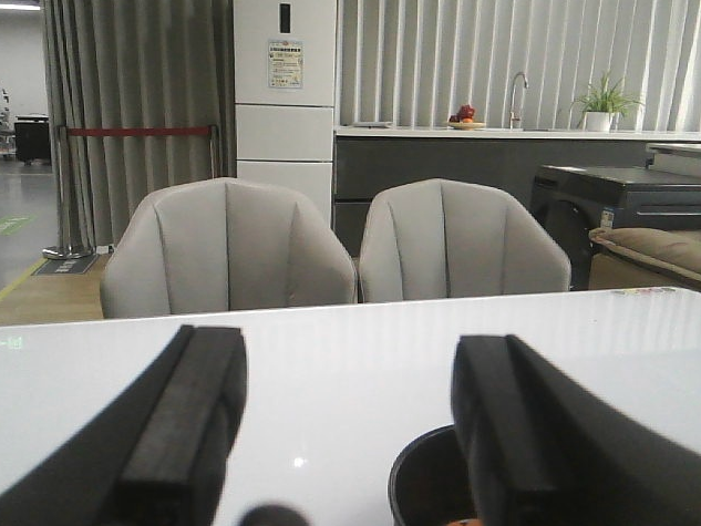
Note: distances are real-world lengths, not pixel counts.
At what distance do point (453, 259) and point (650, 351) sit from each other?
53.8 centimetres

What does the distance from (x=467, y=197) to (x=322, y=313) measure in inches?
22.08

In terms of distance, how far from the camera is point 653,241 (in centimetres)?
172.5

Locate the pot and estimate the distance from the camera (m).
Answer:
(426, 484), 0.429 m

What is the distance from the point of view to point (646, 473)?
0.231ft

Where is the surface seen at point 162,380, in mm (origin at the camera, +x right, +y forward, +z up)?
(-33, 96, -20)

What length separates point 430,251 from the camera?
4.110 ft

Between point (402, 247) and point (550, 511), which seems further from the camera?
point (402, 247)

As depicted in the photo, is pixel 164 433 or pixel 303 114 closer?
pixel 164 433

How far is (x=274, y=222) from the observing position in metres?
1.153

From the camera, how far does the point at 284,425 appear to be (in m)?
0.581

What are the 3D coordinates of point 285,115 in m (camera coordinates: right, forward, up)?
(-0.379, 3.123, 0.855)

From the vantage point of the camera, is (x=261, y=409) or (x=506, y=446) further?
(x=261, y=409)

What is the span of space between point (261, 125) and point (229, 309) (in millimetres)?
2179

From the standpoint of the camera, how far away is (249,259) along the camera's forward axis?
1.155 meters

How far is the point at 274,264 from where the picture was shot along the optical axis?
1.151m

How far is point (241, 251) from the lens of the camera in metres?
1.156
